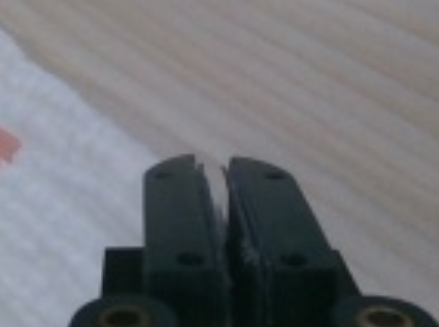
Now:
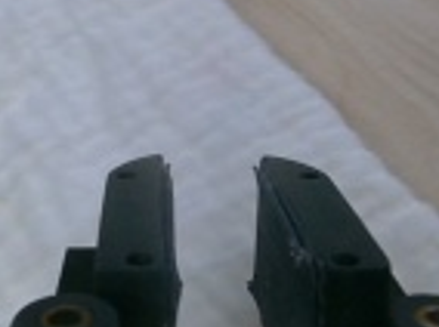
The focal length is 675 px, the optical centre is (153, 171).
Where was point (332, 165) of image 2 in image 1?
out of view
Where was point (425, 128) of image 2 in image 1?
out of view
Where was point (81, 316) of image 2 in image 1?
on the gripper
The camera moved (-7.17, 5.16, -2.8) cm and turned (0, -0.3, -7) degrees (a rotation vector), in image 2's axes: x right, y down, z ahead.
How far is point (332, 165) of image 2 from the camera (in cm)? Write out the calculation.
Same point in image 1: out of view, so can't triangulate
Depth by eye ≈ 14.5 cm
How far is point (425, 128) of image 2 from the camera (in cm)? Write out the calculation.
Same point in image 1: out of view, so can't triangulate
Depth by eye ≈ 15.2 cm
